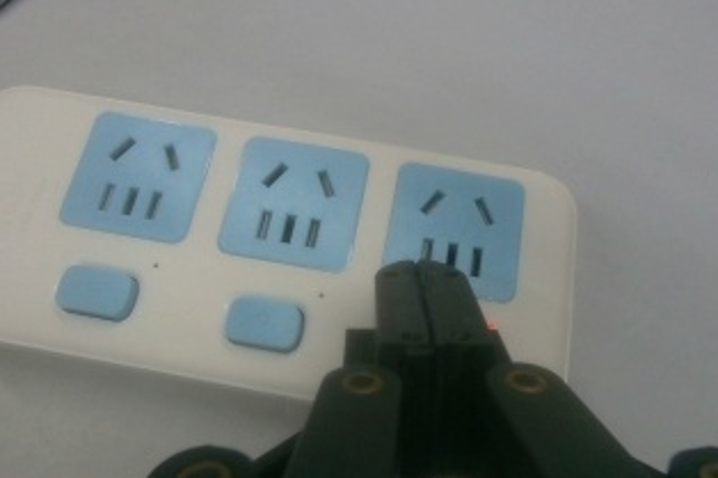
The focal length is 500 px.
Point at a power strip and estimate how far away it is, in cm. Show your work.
Pixel: (232, 234)
Endpoints: (223, 383), (266, 126)
Span in the image = sqrt((266 - 223)^2 + (383 - 126)^2) = 261 px
True span ≈ 6.8 cm
Depth = focal length * true span / span in the image = 500 * 6.8 / 261 = 13.0 cm
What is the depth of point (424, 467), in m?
0.081
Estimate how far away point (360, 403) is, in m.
0.068
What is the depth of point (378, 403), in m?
0.068
